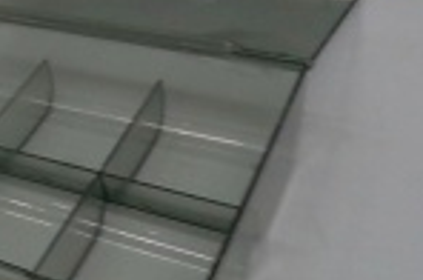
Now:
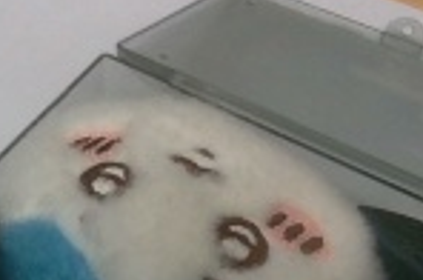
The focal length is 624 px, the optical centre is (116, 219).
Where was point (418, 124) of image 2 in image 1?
[217, 27]
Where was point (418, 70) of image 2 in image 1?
out of view
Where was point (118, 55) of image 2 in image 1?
out of view
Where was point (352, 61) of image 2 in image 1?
out of view
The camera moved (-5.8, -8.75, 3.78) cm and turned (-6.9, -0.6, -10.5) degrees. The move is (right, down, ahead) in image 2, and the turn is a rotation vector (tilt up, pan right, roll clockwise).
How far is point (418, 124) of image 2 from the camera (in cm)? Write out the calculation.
Match in image 1: (217, 27)
Lens distortion: small
Without the rotation = (217, 27) rotated by (6.9, 0.6, 10.5) degrees = (270, -35)
Parallax in y = -35 − 124 = -159 px
Pixels from centre = -35 − 219 = -254 px
Depth = (focal length × move down − pixels from centre × move ahead) ÷ parallax = (624 × (-8.75) − (-254) × 3.78) ÷ (-159) = (-5460 − (-960.12)) ÷ (-159) = -4499.88 ÷ (-159) = 28.3 cm
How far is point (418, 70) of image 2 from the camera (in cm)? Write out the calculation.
Match in image 1: out of view, so can't triangulate
Depth by eye ≈ 30.2 cm
